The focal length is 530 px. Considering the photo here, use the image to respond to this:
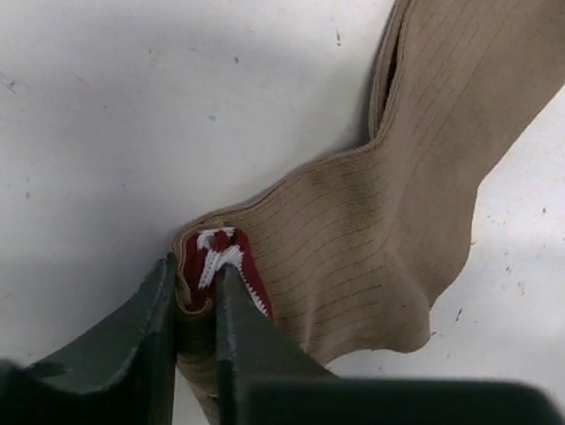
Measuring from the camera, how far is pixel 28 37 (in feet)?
0.377

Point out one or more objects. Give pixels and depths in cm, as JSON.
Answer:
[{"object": "sock", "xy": [467, 127], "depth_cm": 20.3}]

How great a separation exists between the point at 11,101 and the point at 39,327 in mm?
63

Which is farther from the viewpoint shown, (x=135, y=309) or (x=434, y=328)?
(x=434, y=328)

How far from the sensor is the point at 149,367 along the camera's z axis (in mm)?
81

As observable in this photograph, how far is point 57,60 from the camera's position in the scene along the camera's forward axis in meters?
0.120

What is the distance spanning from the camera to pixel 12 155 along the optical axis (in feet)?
0.398

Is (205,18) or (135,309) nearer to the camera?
(135,309)

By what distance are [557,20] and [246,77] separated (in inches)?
5.23

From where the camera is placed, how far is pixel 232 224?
6.28 inches

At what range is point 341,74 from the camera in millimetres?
167

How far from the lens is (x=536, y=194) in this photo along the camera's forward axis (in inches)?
9.82

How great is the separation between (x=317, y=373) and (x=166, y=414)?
4.4 centimetres

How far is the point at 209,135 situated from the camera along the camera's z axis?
14.9cm

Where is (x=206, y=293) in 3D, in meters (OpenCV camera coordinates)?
(-0.021, 0.023, 0.146)

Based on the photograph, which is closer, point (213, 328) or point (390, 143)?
point (213, 328)

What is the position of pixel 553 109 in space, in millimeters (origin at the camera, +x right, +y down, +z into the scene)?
(113, -43, 234)

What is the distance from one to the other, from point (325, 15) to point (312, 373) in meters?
0.114
